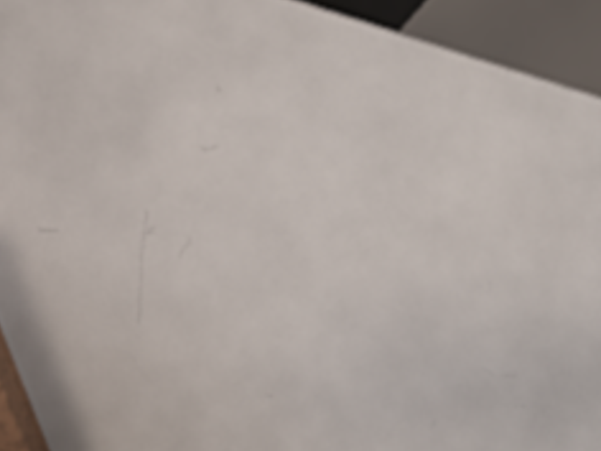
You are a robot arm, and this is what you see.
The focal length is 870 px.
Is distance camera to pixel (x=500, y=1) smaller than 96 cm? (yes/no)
no
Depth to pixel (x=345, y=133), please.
Maybe 33.8 cm.
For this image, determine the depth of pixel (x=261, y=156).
That's 33.3 cm.
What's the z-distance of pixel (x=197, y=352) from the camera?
Pixel (x=197, y=352) sits about 32.6 cm away.
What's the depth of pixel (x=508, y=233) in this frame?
34.4 cm or so.
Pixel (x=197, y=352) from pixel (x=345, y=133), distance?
I'd say 10.1 cm.
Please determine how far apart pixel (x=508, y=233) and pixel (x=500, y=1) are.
Around 104.7 cm, point to point.
